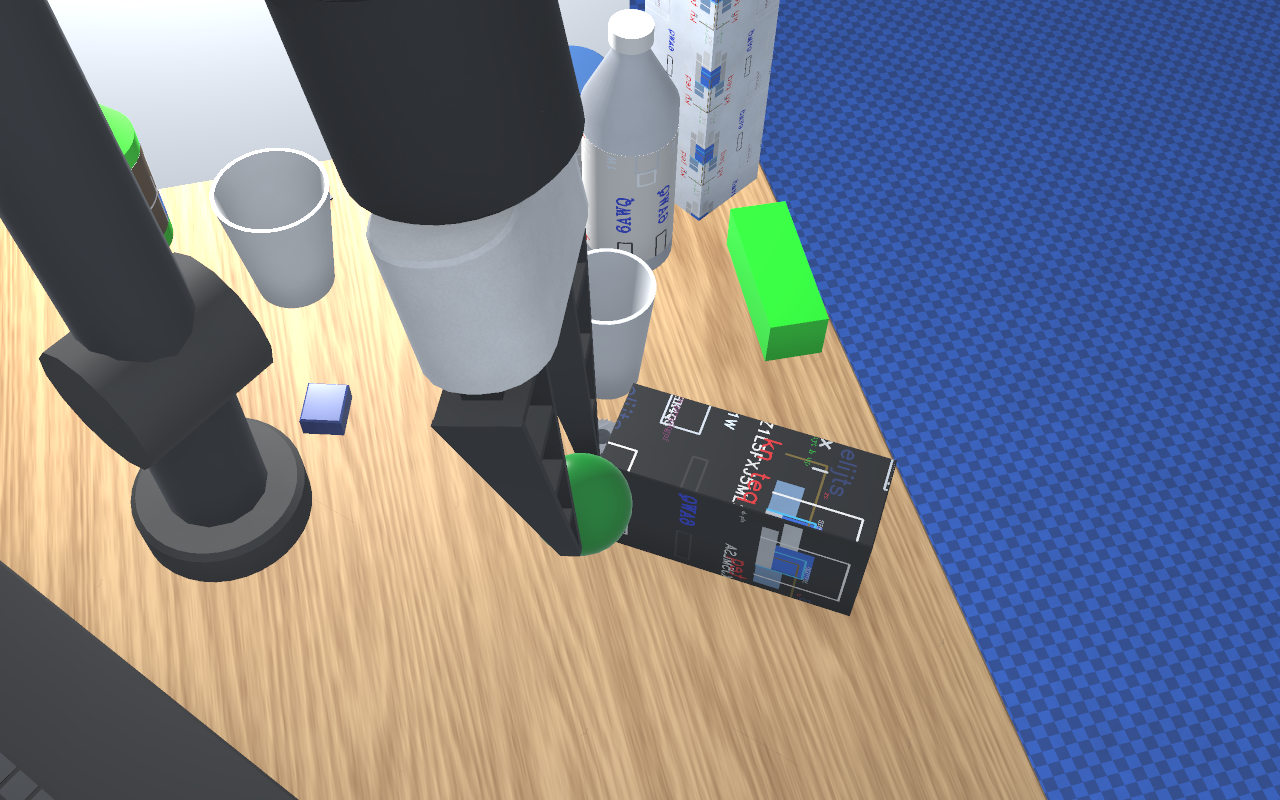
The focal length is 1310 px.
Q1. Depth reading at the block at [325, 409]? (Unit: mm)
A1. 909 mm

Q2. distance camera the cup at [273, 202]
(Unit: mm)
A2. 975 mm

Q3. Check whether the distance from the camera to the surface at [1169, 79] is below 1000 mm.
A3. no

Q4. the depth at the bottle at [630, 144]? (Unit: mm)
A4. 896 mm

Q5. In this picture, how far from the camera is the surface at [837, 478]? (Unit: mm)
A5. 797 mm

